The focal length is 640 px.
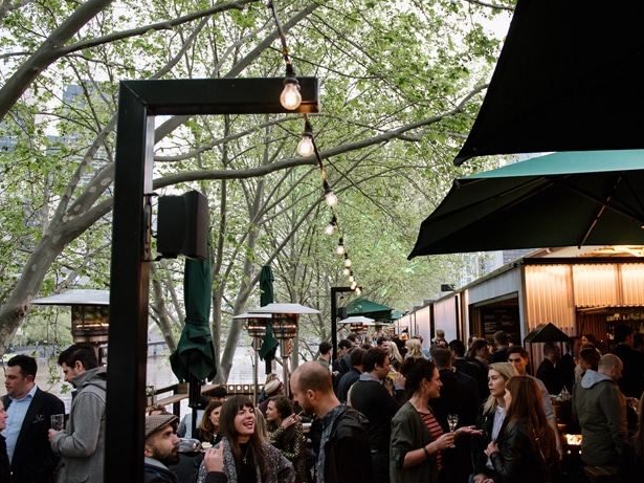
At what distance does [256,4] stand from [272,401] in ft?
22.2

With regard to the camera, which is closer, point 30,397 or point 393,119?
point 30,397

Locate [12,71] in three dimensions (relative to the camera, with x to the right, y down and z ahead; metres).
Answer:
(-5.30, -2.91, 11.30)

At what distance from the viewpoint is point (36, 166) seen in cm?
1114

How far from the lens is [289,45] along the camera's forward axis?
13.5 m

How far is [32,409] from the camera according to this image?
234 inches

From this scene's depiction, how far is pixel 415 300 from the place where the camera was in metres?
63.9

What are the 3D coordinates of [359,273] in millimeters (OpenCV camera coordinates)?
(2104, 1791, 35491)

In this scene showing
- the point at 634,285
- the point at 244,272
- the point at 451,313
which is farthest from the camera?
the point at 451,313

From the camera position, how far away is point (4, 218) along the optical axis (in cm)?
1303

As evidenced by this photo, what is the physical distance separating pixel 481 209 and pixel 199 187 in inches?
422

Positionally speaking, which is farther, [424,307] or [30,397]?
[424,307]

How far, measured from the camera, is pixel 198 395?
30.2 ft

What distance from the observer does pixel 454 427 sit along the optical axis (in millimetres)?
5928

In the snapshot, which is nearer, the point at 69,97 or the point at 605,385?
the point at 605,385

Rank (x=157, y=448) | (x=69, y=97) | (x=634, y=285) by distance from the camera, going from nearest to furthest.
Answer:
1. (x=157, y=448)
2. (x=634, y=285)
3. (x=69, y=97)

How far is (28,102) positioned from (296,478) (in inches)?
406

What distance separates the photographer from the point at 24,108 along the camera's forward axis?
11.4 m

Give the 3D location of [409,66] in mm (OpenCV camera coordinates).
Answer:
(1502, -2982, 10803)

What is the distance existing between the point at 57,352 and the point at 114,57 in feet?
21.8

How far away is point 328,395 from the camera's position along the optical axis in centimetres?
416

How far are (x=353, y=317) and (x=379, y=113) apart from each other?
10.9 m

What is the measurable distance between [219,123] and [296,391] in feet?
47.7
